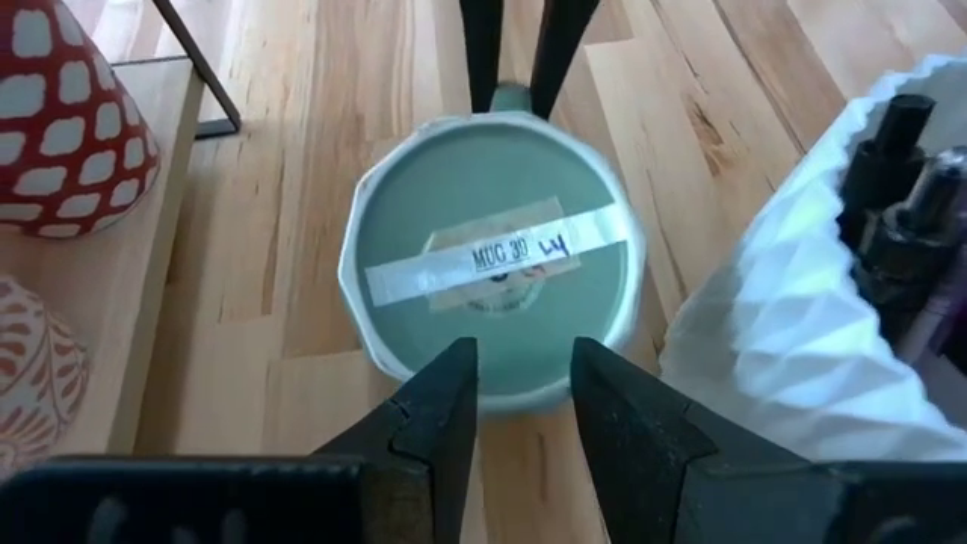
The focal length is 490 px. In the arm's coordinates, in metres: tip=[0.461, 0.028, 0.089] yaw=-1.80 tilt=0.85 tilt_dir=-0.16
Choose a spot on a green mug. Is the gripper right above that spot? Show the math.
Green mug: at (491, 256)
Where the gripper would land: (532, 364)
Gap right in the image ≈ -0.009 m
Gap up in the image ≈ 0.026 m
Image right, in the arm's axes = (cos(yaw), sin(yaw)) = (cos(-1.80), sin(-1.80)) = (-0.227, -0.974)
Image up, in the arm's axes = (-sin(yaw), cos(yaw)) = (0.974, -0.227)
Move = gap right × image right + gap up × image up = -0.009 × (-0.227, -0.974) + 0.026 × (0.974, -0.227) = (0.027, 0.003) m
Target = tip + move = (0.461, 0.028) + (0.027, 0.003) = (0.488, 0.031) m
Length of the move = √(0.027² + 0.003²) = 0.027 m
Lined up (within 0.02 m)? 0.027 ≥ 0.02, so no
